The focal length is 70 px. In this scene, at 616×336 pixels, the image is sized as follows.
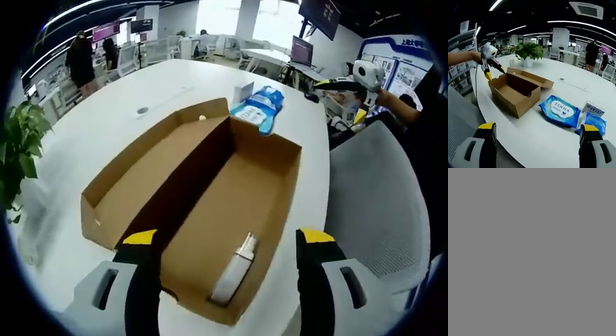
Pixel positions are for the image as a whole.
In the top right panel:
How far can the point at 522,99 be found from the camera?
0.268 meters

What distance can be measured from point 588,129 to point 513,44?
6890mm

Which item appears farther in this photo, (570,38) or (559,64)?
(570,38)

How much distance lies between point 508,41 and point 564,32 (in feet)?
15.202

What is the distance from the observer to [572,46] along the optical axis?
14.708 ft

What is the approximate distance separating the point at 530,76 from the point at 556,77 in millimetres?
229

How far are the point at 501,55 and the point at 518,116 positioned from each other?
5578mm

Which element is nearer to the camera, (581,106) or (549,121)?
(549,121)

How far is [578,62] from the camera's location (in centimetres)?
260.3

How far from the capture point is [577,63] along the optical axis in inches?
104.84

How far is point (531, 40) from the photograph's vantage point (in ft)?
18.390

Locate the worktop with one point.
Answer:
(538, 140)

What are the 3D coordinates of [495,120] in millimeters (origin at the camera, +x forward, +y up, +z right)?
(278, -159, -170)

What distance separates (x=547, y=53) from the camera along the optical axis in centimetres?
464.6

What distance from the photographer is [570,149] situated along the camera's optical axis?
0.154 metres

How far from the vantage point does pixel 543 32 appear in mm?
5070

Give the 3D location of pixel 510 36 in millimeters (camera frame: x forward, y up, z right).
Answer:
(5442, 4251, -1953)

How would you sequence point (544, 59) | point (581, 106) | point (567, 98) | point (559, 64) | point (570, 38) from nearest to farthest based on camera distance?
point (581, 106)
point (567, 98)
point (559, 64)
point (544, 59)
point (570, 38)
